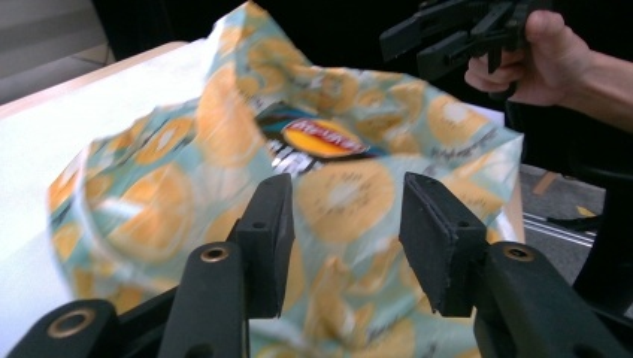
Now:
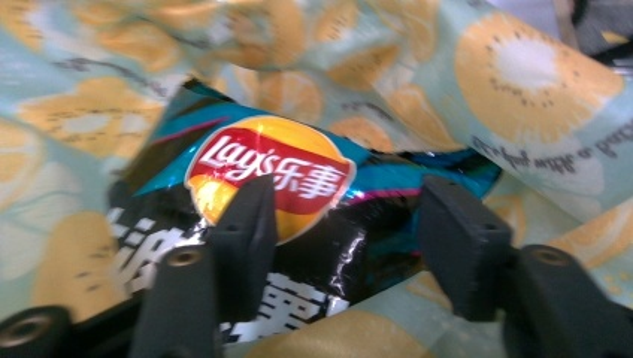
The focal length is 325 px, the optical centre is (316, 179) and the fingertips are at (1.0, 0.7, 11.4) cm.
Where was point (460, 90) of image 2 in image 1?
[428, 126]
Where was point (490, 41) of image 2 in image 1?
[443, 104]
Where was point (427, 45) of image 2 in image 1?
[416, 112]
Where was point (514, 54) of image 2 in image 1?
[452, 108]
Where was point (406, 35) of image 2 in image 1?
[407, 111]
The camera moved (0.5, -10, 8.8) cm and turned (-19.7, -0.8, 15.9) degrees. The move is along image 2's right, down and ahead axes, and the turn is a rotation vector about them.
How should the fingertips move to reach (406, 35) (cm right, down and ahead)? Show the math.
Match in image 1: (407, 111)
Lens distortion: small
With the camera's turn undone = (407, 111) rotated by (19.7, 0.8, -15.9) degrees = (384, -48)
Disparity in y = -48 − 35 = -83 px
Pixels from centre = -48 − 179 = -227 px
Depth = (focal length × move down − pixels from centre × move ahead) / disparity = (325 × (-10) − (-227) × 8.8) / (-83) = (-3250 − (-1997.6)) / (-83) = -1252.4 / (-83) = 15.1 cm
Right of the camera = (x − centre x) × depth / focal length = (406 − 316) × 15.1 / 325 = 4.2 cm
Down from the camera = (y − centre y) × depth / focal length = (35 − 179) × 15.1 / 325 = -6.7 cm
Offset = (right, down, depth) − fingertips = (4.2, -6.7, 15.1) − (1.0, 0.7, 11.4) = (3.2, -7.4, 3.7) cm
Would the fingertips close on that exact spot? no
